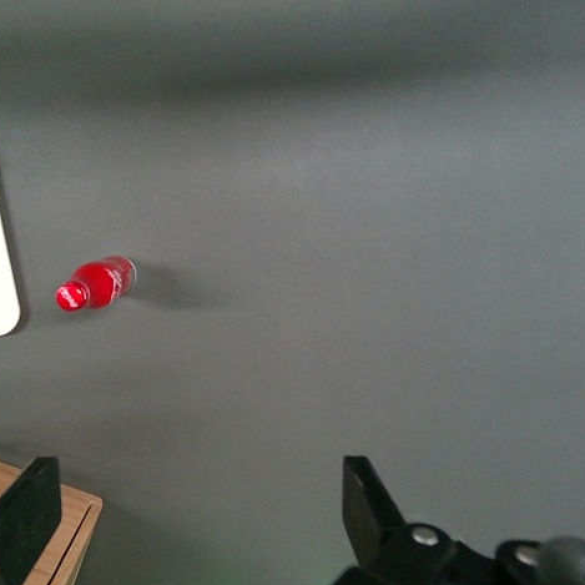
Tell me the gap between the fingertips and the bottle near (96, 286).
A) 0.189 metres
B) 0.355 metres
C) 0.669 metres
B
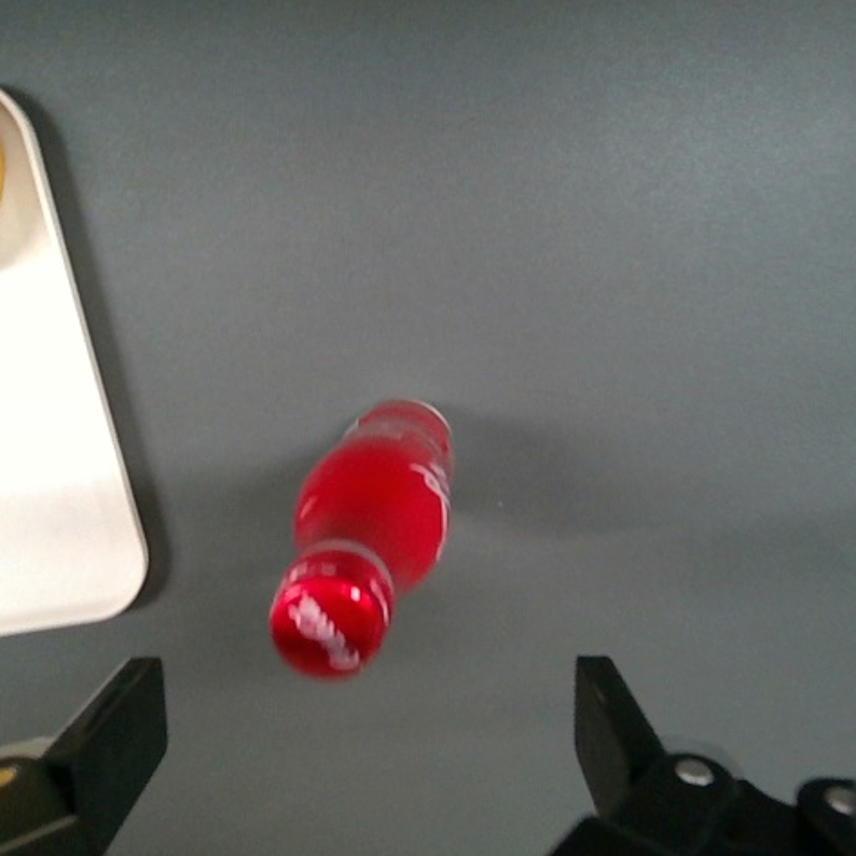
Tell me the gap between the fingertips and the bottle near (371, 520).
A) 0.034 metres
B) 0.050 metres
B
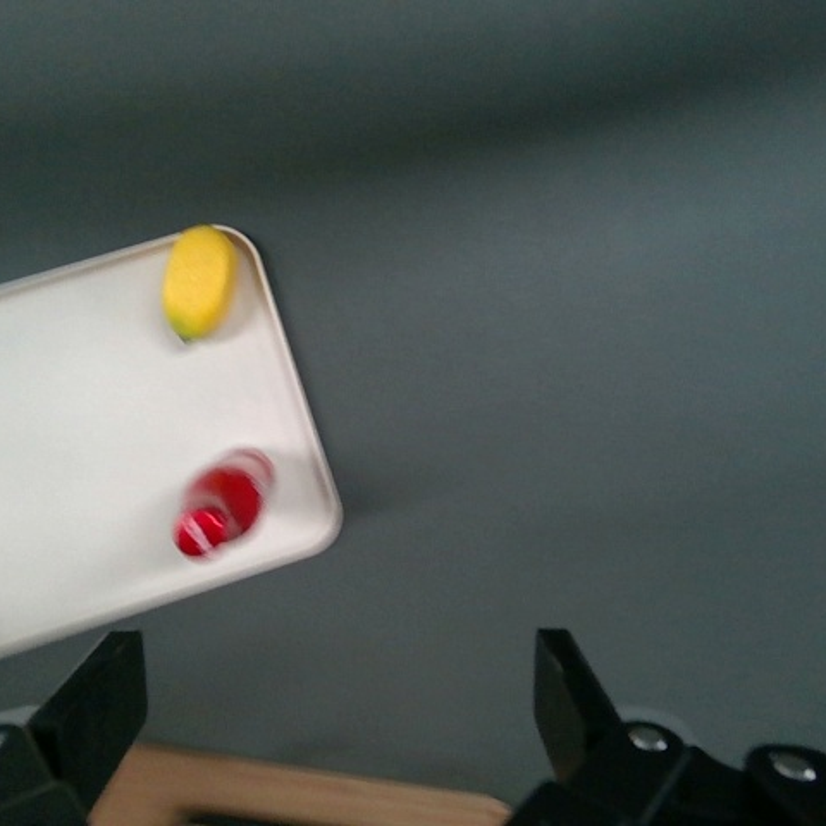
Tell me the gap between the fingertips and the tray near (59, 449).
A) 0.430 metres
B) 0.238 metres
C) 0.778 metres
A
